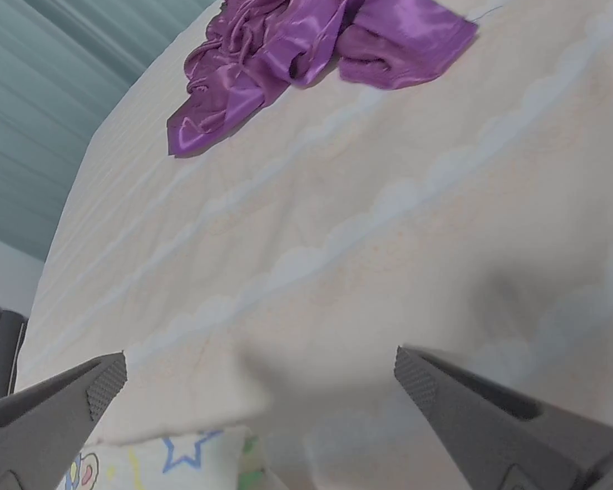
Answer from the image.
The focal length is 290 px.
> What's the extra depth of pixel (x=201, y=111) beyond pixel (x=188, y=245)?
roughly 4.7 cm
> Depth to pixel (x=271, y=263), please.
roughly 14.8 cm
> Can you estimate how far pixel (x=370, y=41) is from pixel (x=476, y=78)?
roughly 6.9 cm
